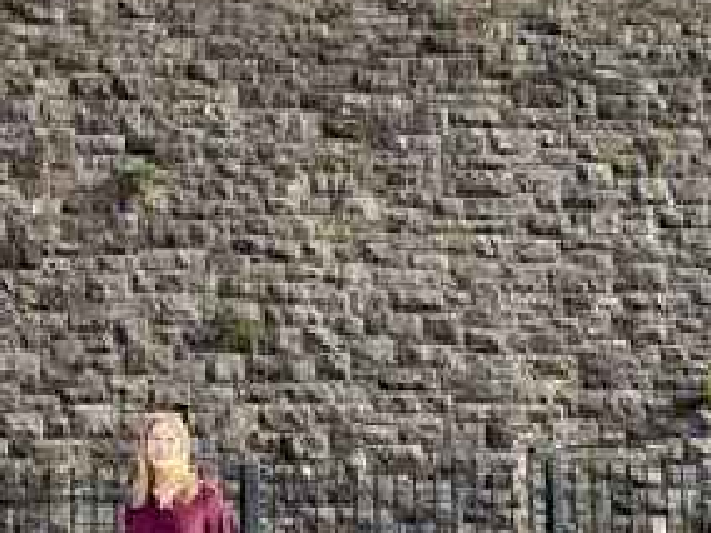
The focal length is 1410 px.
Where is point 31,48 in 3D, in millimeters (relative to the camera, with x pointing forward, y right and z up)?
(18803, -4349, 2934)

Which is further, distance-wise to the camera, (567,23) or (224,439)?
(567,23)

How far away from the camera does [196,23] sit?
19.6 m

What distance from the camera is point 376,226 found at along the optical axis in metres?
19.0

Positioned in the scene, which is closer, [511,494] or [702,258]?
[511,494]

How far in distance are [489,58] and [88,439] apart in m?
7.97

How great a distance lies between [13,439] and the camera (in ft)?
54.7

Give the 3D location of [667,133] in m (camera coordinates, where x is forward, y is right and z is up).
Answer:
(20.71, 4.35, 1.85)

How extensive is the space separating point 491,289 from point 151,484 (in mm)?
13730

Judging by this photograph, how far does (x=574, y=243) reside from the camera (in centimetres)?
1966

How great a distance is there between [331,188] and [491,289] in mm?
2504

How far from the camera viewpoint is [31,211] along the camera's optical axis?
58.3 feet

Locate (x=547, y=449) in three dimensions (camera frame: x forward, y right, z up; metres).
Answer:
(18.39, 2.43, -2.35)

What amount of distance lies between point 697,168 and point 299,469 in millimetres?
7384

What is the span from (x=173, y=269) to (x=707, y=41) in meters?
8.88

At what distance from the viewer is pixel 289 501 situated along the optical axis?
16.9 meters

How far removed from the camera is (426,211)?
19.2 m

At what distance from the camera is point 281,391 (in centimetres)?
1778

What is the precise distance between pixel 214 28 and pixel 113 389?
547cm

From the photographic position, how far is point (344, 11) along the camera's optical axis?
66.6 feet
